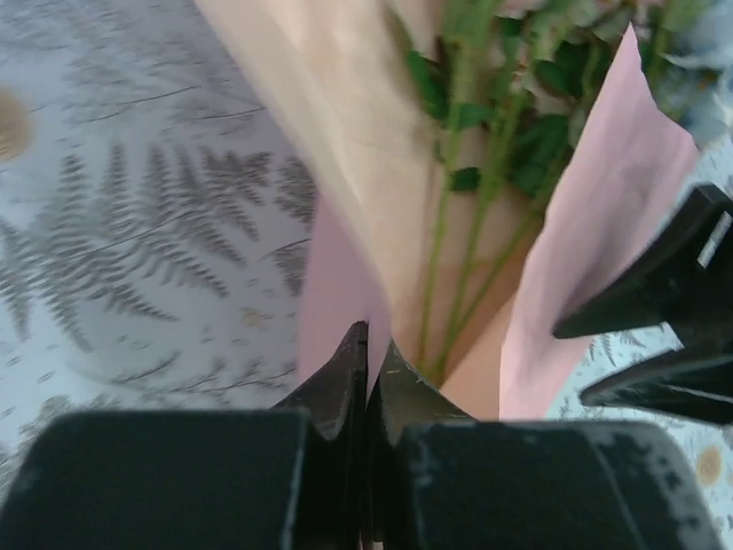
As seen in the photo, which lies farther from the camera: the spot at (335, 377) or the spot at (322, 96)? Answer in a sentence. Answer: Looking at the spot at (335, 377) and the spot at (322, 96), the one further back is the spot at (322, 96).
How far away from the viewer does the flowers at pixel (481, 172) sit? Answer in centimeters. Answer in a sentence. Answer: Judging by eye, the flowers at pixel (481, 172) are 32 cm from the camera.
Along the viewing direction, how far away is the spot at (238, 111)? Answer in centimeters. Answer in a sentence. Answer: From where the picture was taken, the spot at (238, 111) is about 26 cm away.
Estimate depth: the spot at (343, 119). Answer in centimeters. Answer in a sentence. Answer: The spot at (343, 119) appears at a camera distance of 29 cm.
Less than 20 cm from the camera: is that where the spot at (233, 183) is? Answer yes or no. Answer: No.
